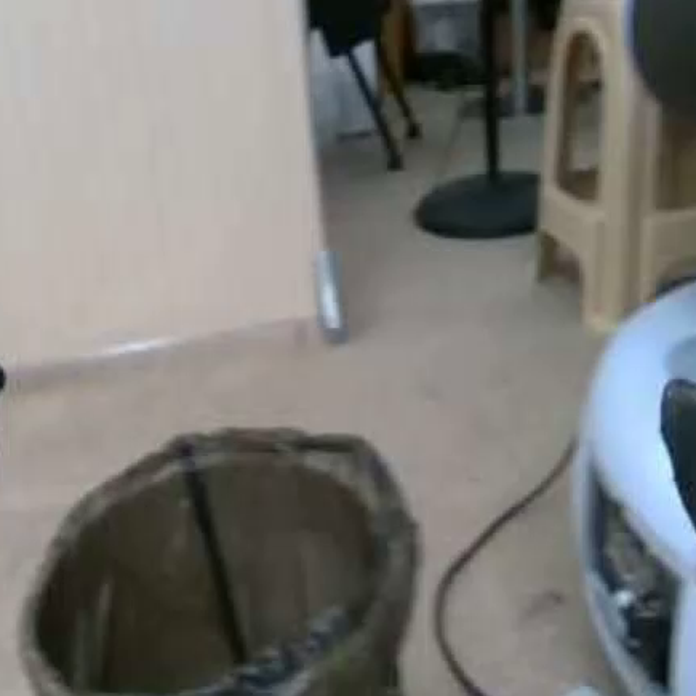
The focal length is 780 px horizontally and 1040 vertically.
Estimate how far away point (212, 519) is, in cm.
60.0
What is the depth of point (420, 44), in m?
3.53
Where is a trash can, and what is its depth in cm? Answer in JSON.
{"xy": [216, 615], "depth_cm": 61.8}
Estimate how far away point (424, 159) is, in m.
2.49
